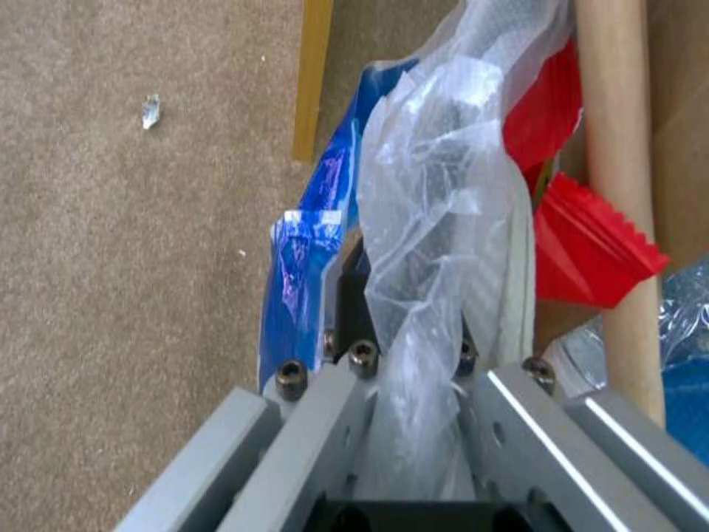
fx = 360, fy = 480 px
<question>Estimate how far from the lens the red wrapper at (x=583, y=244) is.</question>
<answer>About 9.3 centimeters</answer>
<question>Which one is closer to the lens, point (x=248, y=252) or point (x=164, y=451), in this image?</question>
<answer>Point (x=164, y=451)</answer>
<question>For the log: distance between point (x=105, y=434) and the red wrapper at (x=583, y=244)?</question>
<answer>About 37.8 centimeters</answer>
<question>I'd like the distance from the camera to point (x=177, y=352).</question>
<answer>About 34.9 centimeters</answer>
